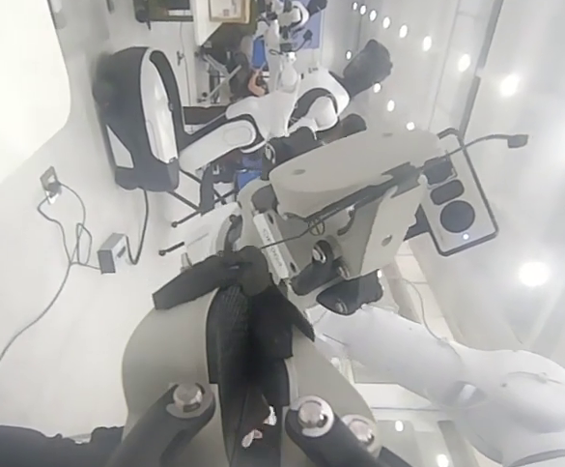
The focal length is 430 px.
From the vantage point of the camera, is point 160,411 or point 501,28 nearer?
point 160,411

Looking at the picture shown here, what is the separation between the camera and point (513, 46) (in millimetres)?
5018

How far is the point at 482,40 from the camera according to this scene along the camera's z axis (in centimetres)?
550.0

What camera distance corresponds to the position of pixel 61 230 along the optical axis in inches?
69.94

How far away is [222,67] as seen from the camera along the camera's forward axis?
3.849 m

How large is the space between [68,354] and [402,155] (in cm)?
195.8

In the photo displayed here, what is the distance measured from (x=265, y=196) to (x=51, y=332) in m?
1.759

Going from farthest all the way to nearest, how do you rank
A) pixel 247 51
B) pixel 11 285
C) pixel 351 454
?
pixel 247 51 > pixel 11 285 > pixel 351 454

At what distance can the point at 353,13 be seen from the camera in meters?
6.600

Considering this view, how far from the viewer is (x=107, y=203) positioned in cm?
226.5

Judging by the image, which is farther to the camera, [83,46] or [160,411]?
[83,46]

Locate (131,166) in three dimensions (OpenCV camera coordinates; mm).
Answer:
(-810, -326, 2341)

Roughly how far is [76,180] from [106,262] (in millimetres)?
426

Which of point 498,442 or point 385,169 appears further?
point 498,442

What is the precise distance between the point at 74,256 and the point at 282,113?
1146 millimetres

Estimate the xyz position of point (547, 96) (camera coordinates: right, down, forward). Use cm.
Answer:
(255.1, -125.2, 461.5)

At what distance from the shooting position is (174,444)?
8.0 cm

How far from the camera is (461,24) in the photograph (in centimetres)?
581.9

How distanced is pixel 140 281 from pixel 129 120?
992 mm

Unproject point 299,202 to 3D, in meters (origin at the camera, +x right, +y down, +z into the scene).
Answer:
(0.005, -0.009, 0.148)

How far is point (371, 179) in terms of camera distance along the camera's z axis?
141 millimetres

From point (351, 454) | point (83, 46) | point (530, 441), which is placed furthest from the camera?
point (83, 46)

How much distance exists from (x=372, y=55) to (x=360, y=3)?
16.032ft
